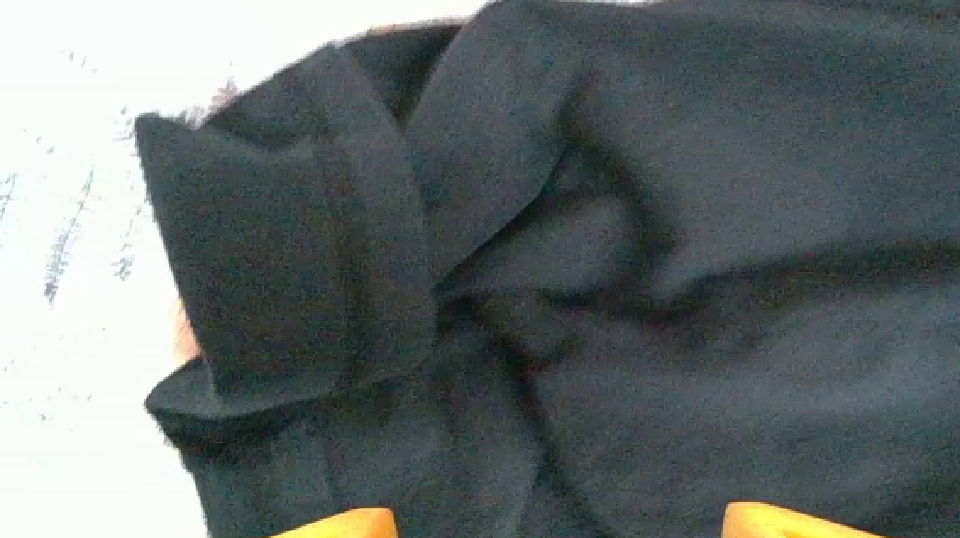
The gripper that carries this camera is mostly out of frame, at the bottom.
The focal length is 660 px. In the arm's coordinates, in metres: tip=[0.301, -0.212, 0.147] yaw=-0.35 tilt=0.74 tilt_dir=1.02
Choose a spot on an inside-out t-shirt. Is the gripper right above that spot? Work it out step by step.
Inside-out t-shirt: at (762, 225)
Spot straight below the gripper: (487, 500)
Offset right in the image ≈ 0.070 m
Offset up in the image ≈ 0.073 m
Image right, in the arm's axes = (cos(yaw), sin(yaw)) = (cos(-0.35), sin(-0.35)) = (0.939, -0.343)
Image up, in the arm's axes = (-sin(yaw), cos(yaw)) = (0.343, 0.939)
Move = offset right × image right + offset up × image up = 0.070 × (0.939, -0.343) + 0.073 × (0.343, 0.939) = (0.091, 0.045) m
New position = tip + move = (0.301, -0.212) + (0.091, 0.045) = (0.392, -0.167) m
Distance to move = √(0.091² + 0.045²) = 0.102 m
Lined up (within 0.02 m)? 0.102 ≥ 0.02, so no
